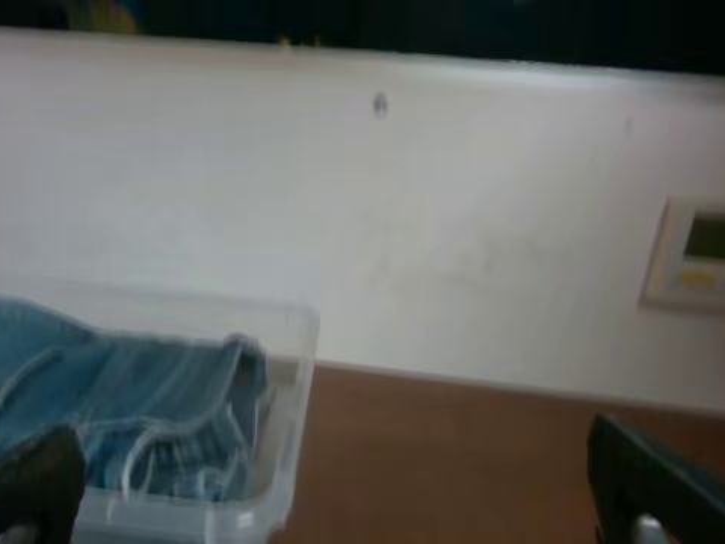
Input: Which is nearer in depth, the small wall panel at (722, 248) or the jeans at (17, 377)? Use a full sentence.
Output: Comparing how far the small wall panel at (722, 248) and the jeans at (17, 377) are from the camera, the nearer is the jeans.
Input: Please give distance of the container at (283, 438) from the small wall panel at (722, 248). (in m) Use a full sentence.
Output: As the crow flies, the container at (283, 438) to the small wall panel at (722, 248) is 0.582 m.
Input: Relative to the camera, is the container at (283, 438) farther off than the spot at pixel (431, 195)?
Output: no
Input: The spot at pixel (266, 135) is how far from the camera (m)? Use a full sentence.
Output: The range from the camera to the spot at pixel (266, 135) is 0.590 m.
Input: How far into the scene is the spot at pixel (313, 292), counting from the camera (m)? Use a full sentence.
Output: Seen from the camera, the spot at pixel (313, 292) lies at a depth of 0.639 m.
